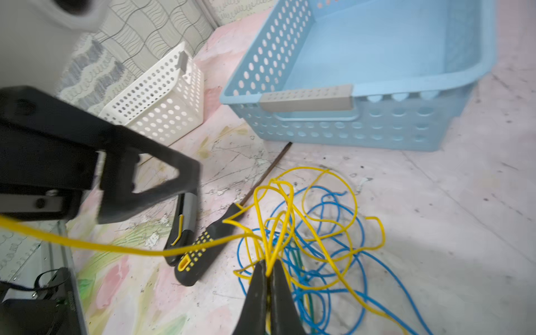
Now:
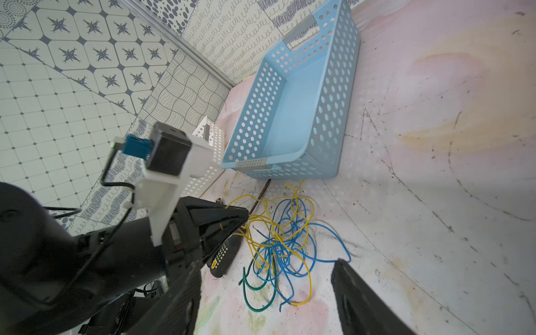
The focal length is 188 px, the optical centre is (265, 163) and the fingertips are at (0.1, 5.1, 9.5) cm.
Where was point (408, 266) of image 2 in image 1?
out of view
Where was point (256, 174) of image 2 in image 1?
[277, 128]
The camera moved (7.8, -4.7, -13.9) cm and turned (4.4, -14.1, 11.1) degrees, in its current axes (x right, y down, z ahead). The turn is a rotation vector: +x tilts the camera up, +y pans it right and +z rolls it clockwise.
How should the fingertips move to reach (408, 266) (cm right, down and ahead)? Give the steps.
In image 1: out of view, so can't triangulate
Depth by eye ≈ 16.8 cm
Right of the camera ≈ 12.8 cm
Down from the camera ≈ 8.6 cm
From the fingertips = (right, down, depth) − fingertips = (12.8, 8.6, 16.8) − (0.1, 5.1, 9.5) = (12.7, 3.5, 7.3) cm
Between the fingers? no
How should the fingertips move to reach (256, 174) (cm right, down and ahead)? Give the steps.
In image 1: (277, 128)
Lens distortion: small
With the camera's turn undone = (277, 128) rotated by (-4.4, 14.1, -11.1) degrees = (319, 135)
Shift in x = 319 − 256 = 63 px
Pixels from centre = 319 − 265 = 54 px
Depth = (focal length × move right − pixels from centre × move ahead) ÷ shift = (188 × 7.8 − 54 × (-13.9)) ÷ 63 = (1466.4 − (-750.6)) ÷ 63 = 2217 ÷ 63 = 35.2 cm
Right of the camera ≈ -1.7 cm
Down from the camera ≈ 1.9 cm
From the fingertips = (right, down, depth) − fingertips = (-1.7, 1.9, 35.2) − (0.1, 5.1, 9.5) = (-1.8, -3.2, 25.7) cm
Between the fingers? no
